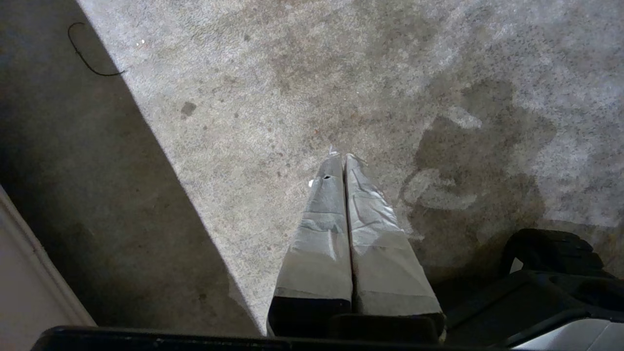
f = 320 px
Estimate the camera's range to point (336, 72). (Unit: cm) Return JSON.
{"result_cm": 46.1}
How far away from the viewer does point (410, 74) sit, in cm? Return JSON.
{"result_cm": 45.8}
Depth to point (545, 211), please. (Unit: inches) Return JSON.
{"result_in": 19.6}
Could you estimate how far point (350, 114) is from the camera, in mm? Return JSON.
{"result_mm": 474}
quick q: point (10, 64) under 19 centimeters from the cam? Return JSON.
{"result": false}
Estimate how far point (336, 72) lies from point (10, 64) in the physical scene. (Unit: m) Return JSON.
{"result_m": 0.495}
